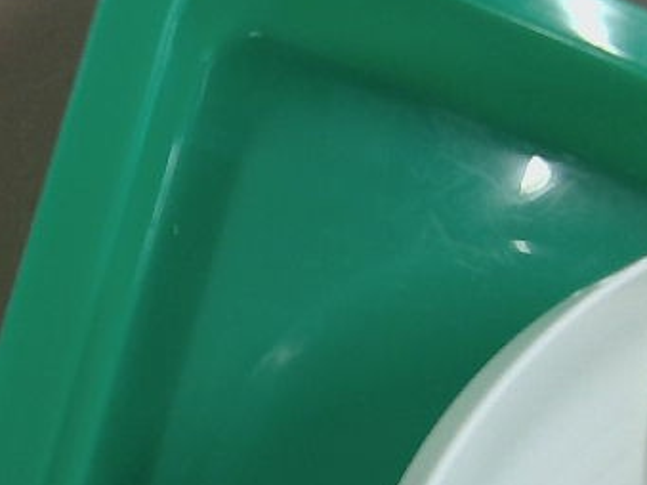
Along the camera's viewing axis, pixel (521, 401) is 7 inches out.
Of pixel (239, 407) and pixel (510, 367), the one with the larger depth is pixel (239, 407).
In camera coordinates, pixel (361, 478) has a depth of 8 inches.
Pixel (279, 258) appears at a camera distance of 8 inches.
